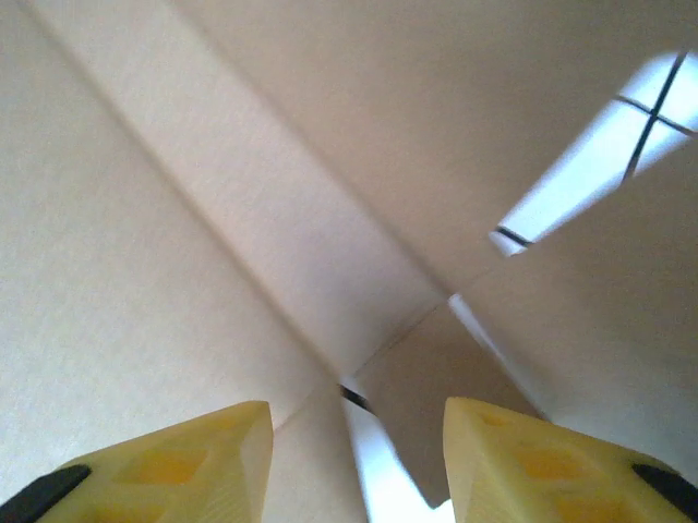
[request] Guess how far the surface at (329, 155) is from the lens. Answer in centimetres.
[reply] ~20.3 centimetres.
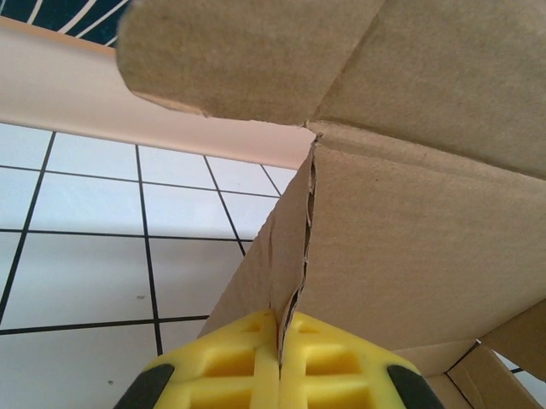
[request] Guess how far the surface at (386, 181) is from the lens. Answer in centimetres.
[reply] ~11.1 centimetres.
